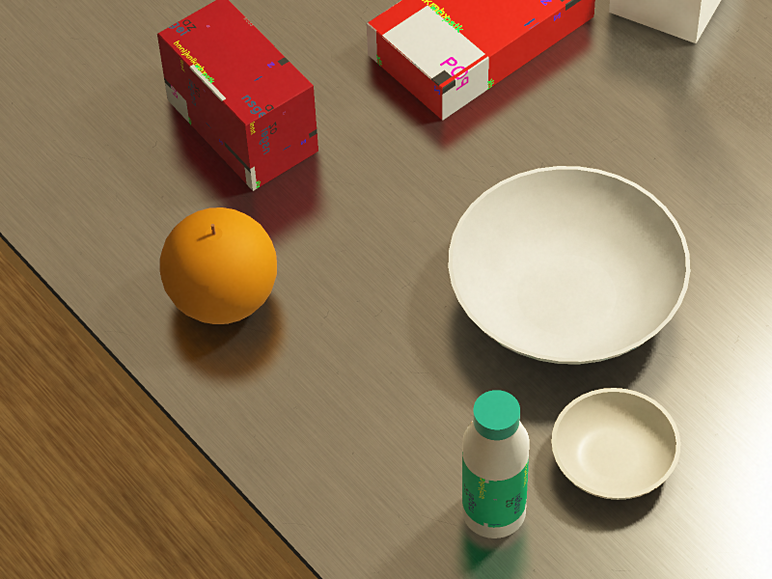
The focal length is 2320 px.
Q: Can you see whether the bottle at 495,466 or the spot at 670,13 is farther from the camera?
A: The spot at 670,13 is the more distant one.
Q: How much is the distance from the bottle at 495,466 to the box at 238,93?
A: My estimate is 1.2 feet.
Q: What's the camera depth reading for the box at 238,93?
A: The depth is 5.6 feet.
Q: Depth of the bowl at 616,443 from the viewer?
A: Roughly 5.3 feet.
Q: What depth does the camera see the spot at 321,137 at?
A: It's about 5.9 feet away.
Q: Distance from the spot at 321,137 to the bowl at 616,443?
A: 1.1 feet or so.
Q: Estimate the distance that separates the spot at 415,25 and the spot at 181,254.
A: Around 1.0 feet.
Q: What's the z-distance of the spot at 415,25 from the camera?
A: About 5.9 feet from the camera.
